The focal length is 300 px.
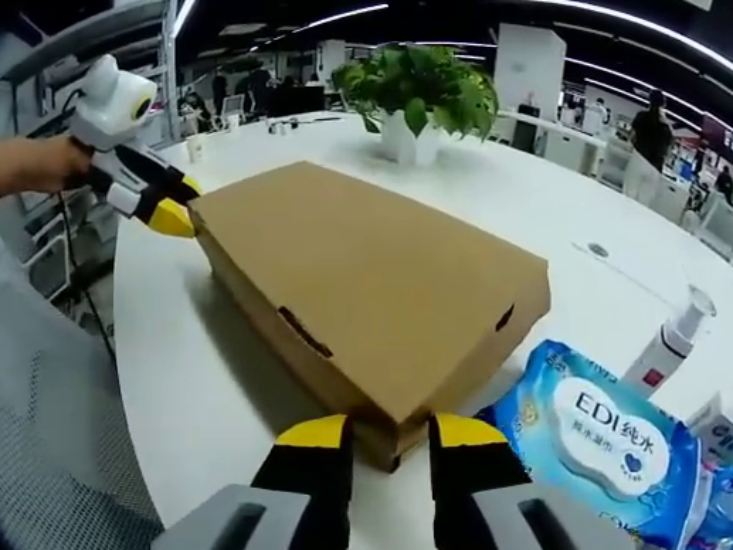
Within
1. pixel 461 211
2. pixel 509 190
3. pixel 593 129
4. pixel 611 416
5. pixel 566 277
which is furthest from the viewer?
pixel 593 129

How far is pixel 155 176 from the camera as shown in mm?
242

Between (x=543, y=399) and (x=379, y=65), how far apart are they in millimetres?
619

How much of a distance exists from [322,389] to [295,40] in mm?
7194

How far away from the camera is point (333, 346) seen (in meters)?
0.123

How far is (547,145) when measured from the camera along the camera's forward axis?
2408 millimetres

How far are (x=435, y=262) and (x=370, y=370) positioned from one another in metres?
0.082

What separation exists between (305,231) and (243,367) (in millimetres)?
119

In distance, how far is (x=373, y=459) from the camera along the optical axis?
15.8 centimetres

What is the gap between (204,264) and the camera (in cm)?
33.3

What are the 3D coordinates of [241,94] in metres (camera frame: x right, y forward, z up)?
(-2.345, 4.417, 3.310)

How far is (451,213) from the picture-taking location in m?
0.439

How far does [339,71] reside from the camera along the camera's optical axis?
55.1 centimetres

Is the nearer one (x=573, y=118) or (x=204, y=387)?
(x=204, y=387)

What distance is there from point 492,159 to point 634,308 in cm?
61.0

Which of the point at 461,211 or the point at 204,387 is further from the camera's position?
the point at 461,211

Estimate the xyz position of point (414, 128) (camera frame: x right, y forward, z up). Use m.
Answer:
(0.086, 0.508, 0.276)

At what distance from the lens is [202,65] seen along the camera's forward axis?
4.429m

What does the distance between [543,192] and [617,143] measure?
2550mm

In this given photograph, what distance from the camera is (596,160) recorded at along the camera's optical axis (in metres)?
2.203

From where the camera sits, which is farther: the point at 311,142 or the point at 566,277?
the point at 311,142

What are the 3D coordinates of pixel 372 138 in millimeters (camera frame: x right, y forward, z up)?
(12, 888, 438)

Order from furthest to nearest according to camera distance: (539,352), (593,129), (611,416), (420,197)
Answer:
(593,129)
(420,197)
(539,352)
(611,416)
